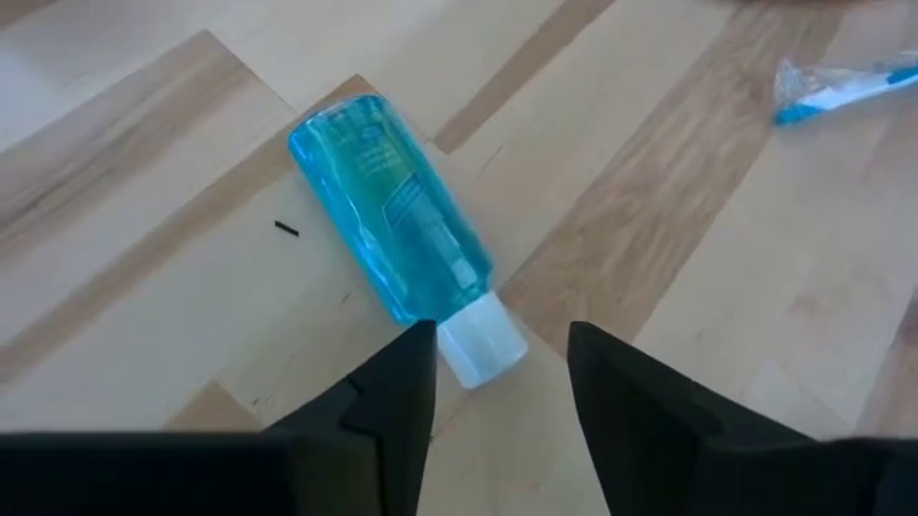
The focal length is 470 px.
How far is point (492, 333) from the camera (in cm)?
13.4
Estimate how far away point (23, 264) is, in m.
0.122
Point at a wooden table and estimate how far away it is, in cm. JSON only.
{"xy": [746, 287], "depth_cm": 17.5}
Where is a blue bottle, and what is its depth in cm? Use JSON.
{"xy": [390, 208], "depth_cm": 12.9}
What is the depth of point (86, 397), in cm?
11.8
